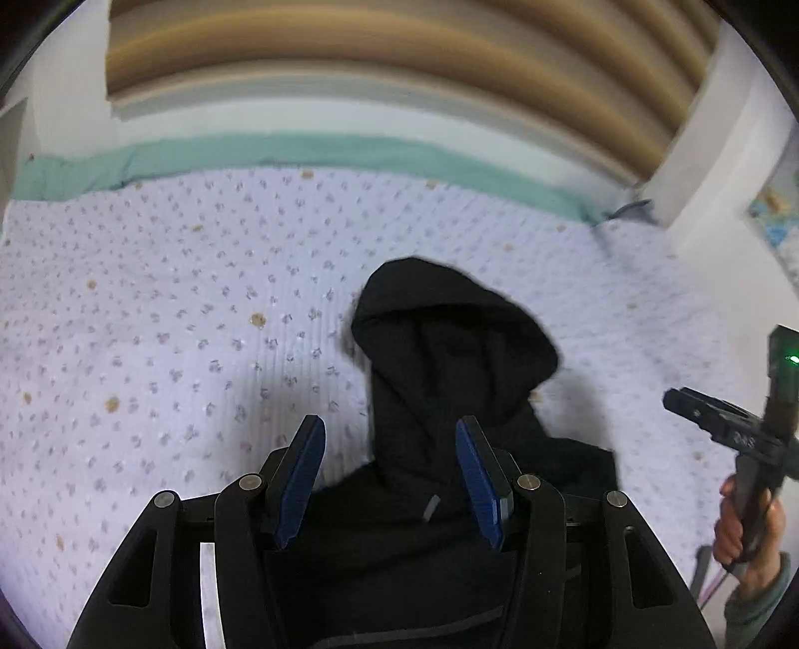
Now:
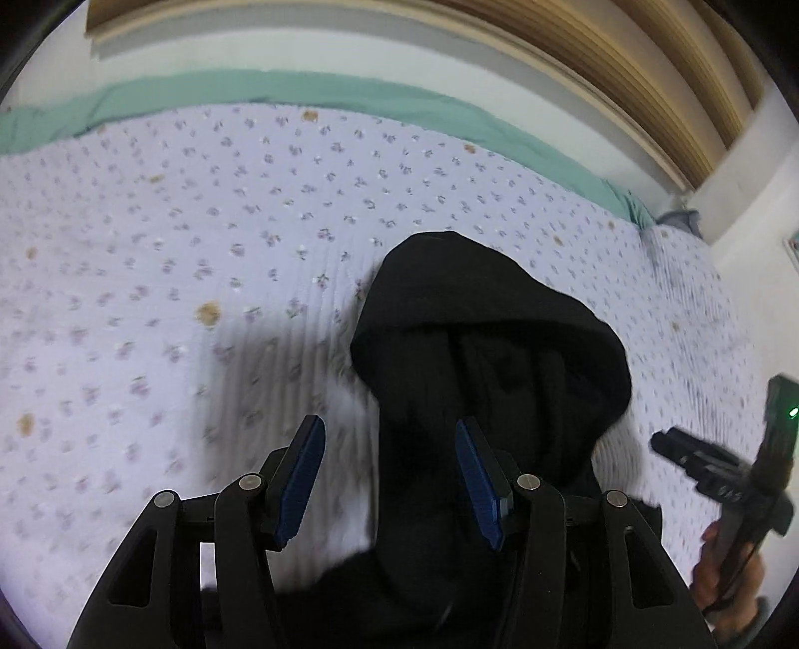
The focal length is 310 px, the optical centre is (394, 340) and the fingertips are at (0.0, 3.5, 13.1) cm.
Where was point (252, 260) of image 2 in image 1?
[281, 284]
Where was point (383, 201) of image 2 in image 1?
[366, 236]
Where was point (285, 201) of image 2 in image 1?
[298, 243]
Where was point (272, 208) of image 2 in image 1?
[290, 248]
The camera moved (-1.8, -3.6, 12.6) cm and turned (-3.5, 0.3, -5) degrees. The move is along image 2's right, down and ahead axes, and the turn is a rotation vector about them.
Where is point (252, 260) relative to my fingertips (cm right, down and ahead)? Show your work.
Match in image 1: (281, 284)
Lens distortion: too large to triangulate
Estimated depth ≈ 22.9 cm
Right of the camera ≈ -11.6 cm
Down from the camera ≈ -6.6 cm
Offset = (right, down, depth) - fingertips = (-11.6, -6.6, 22.9) - (0.0, 3.5, 13.1) = (-11.6, -10.1, 9.8) cm
Is that point where the fingertips would close? no
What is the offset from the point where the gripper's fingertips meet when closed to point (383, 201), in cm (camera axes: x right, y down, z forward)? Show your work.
Match in image 1: (366, 236)
Lens distortion: too large to triangulate
Estimated depth ≈ 29.4 cm
Right of the camera ≈ -1.1 cm
Down from the camera ≈ -14.2 cm
Offset = (right, down, depth) - fingertips = (-1.1, -14.2, 29.4) - (0.0, 3.5, 13.1) = (-1.1, -17.7, 16.3) cm
Is that point where the fingertips would close? no
